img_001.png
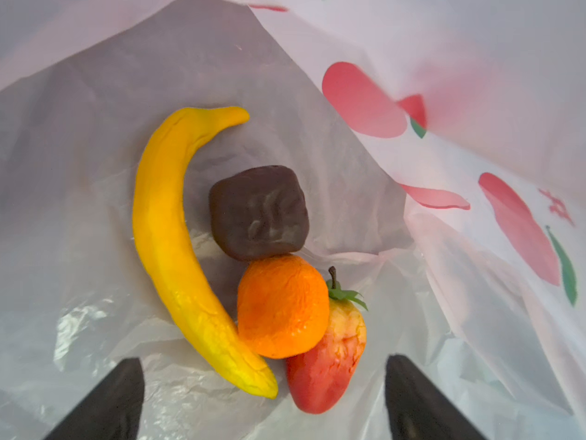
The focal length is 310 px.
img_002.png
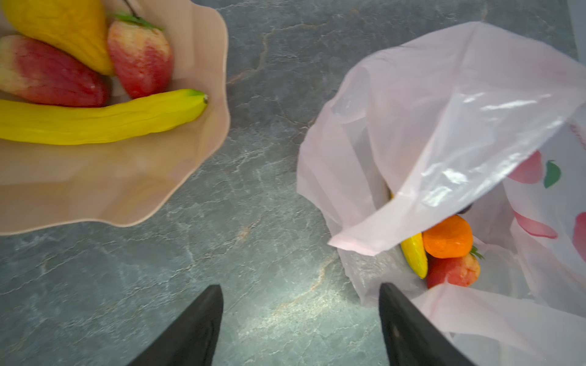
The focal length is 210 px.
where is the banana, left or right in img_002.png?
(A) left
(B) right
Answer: B
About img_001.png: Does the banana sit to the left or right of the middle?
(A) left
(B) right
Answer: A
